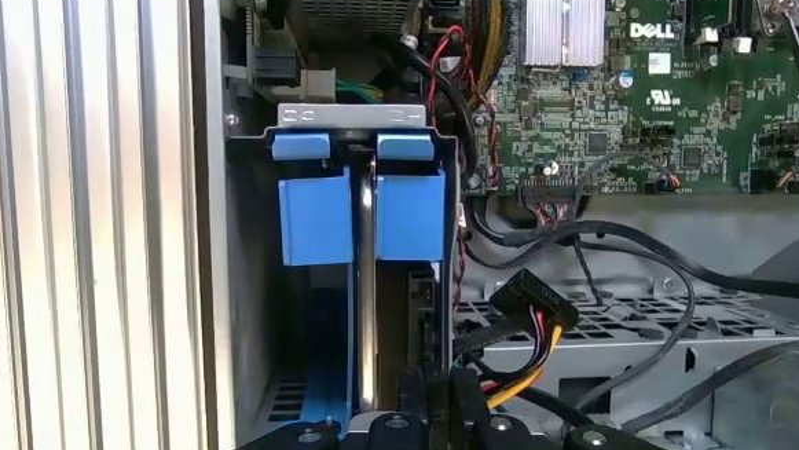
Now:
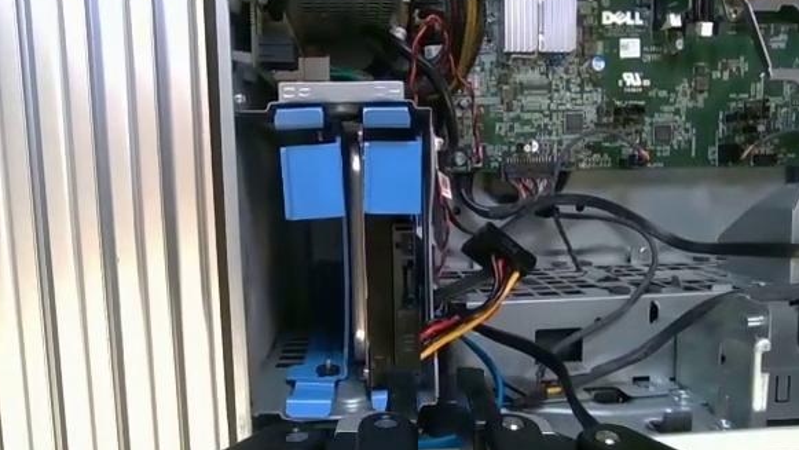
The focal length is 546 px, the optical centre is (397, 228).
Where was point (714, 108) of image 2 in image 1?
[747, 130]
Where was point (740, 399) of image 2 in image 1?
out of view
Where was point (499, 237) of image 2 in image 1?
[537, 286]
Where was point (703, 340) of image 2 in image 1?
[748, 396]
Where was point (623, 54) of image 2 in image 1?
[652, 70]
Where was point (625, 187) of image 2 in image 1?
[649, 213]
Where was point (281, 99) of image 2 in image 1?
[280, 124]
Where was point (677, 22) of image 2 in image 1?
[713, 37]
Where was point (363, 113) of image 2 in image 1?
[378, 142]
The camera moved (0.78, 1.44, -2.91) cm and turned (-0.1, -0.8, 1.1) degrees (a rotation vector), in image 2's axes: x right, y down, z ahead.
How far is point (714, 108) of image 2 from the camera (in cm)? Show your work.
Match in image 1: (747, 130)
Lens distortion: small
Corrected for the turn = (747, 130) rotated by (0.1, 0.8, -1.1) degrees = (756, 121)
Shift in x = 756 - 714 = 42 px
Pixels from centre = 756 - 397 = 359 px
Depth = (focal length * move right - pixels from centre * move ahead) / shift = (546 * 0.78 - 359 * (-2.91)) / 42 = (425.88 - (-1044.69)) / 42 = 1470.57 / 42 = 35.0 cm
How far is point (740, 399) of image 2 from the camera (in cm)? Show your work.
Match in image 1: out of view, so can't triangulate
Depth: about 21.8 cm
